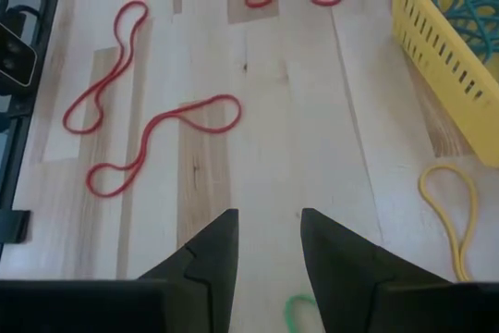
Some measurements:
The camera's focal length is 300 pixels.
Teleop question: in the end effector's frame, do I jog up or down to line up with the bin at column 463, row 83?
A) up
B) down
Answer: A
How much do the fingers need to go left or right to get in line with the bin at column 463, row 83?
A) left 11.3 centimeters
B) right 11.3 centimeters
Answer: B
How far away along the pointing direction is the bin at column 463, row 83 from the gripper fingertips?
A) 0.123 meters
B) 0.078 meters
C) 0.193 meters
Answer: B
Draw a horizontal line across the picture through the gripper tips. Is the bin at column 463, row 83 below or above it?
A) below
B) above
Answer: B
